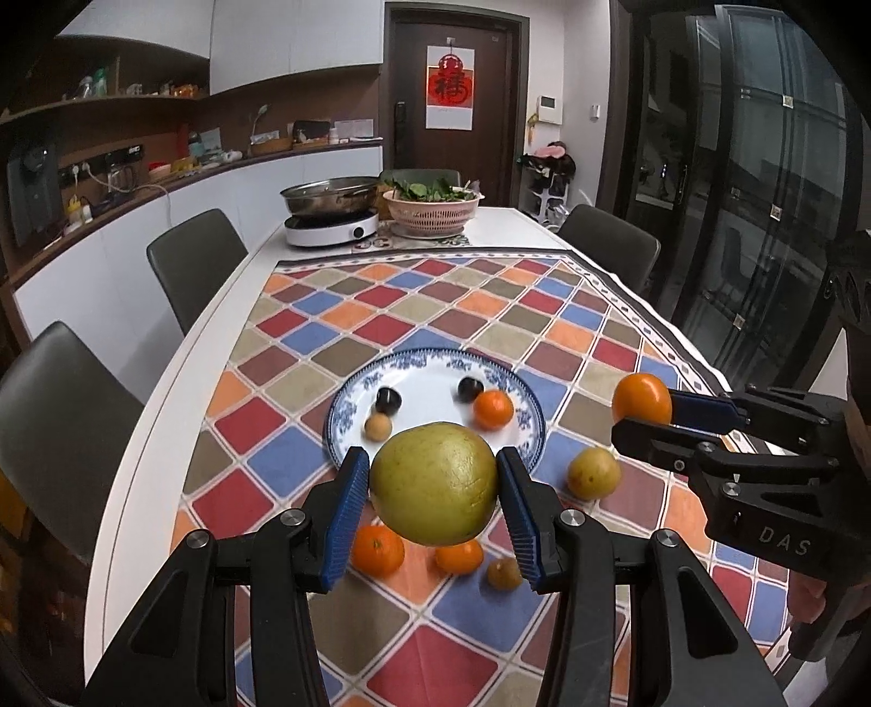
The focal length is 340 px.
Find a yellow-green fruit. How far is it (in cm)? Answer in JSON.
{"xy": [434, 482], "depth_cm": 9.8}
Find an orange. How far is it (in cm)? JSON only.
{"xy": [642, 396], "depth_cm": 13.2}
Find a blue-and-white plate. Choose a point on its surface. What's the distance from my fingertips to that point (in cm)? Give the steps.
Where the fingertips would meet: at (431, 456), depth ≈ 13.1 cm
Blue-and-white plate: at (424, 376), depth ≈ 38.7 cm
Forward = object depth - fingertip depth = 38.7 - 13.1 = 25.6 cm
Right of the fingertips ≈ -0.8 cm
Down from the fingertips ≈ -2.7 cm
Total distance = √(forward² + right² + down²) = √(25.6² + (-0.8)² + (-2.7)²) = 25.8 cm
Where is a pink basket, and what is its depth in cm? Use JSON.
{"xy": [424, 217], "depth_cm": 72.0}
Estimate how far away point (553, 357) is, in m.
0.430
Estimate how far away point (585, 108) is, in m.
1.459
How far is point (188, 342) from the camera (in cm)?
44.6
